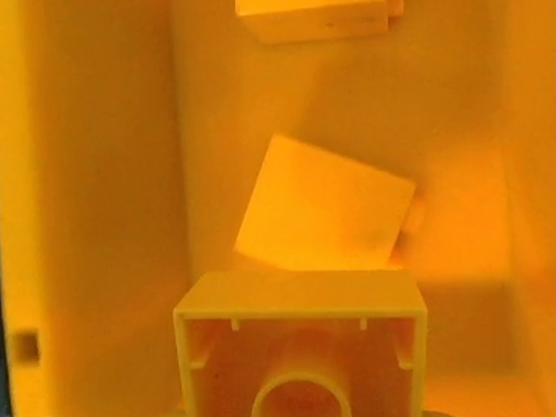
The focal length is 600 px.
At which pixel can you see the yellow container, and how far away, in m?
(75, 159), 0.131 m

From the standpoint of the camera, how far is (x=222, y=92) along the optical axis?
18.7 centimetres

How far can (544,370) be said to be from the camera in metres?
0.144

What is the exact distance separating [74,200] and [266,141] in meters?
0.071

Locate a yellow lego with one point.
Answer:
[301, 388]

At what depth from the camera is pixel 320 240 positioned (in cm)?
15.3

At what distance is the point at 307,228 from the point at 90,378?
6.2 centimetres

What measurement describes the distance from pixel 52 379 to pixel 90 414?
15 mm

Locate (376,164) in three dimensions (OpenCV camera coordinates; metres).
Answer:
(0.030, -0.013, 0.179)

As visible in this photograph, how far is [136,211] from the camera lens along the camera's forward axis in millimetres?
158

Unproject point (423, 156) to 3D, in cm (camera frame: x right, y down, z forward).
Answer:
(4.3, -1.5, 17.6)

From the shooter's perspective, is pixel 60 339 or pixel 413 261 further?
pixel 413 261

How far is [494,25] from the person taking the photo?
0.170m

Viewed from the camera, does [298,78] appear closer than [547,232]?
No

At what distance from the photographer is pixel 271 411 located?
3.14 inches

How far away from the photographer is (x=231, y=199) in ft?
0.616

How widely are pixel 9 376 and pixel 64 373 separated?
1.1cm

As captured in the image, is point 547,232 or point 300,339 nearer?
point 300,339

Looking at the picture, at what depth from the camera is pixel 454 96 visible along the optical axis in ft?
0.572
